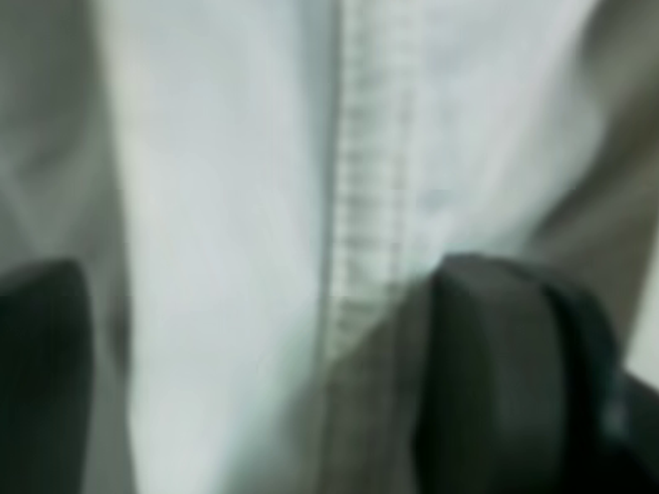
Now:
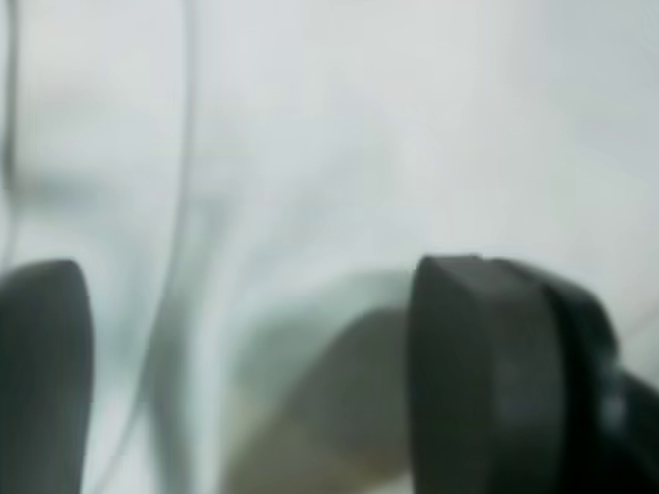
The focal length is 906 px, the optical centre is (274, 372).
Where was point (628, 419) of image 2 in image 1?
on the gripper
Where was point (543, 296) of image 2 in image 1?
on the gripper
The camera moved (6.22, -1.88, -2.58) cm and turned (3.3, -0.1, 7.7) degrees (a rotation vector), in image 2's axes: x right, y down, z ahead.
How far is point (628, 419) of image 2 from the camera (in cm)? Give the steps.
Match in image 1: it moves with the camera, so can't triangulate
Depth by eye ≈ 8.3 cm
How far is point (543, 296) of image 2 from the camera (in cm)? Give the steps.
Match in image 1: it moves with the camera, so can't triangulate
Depth by eye ≈ 9.1 cm
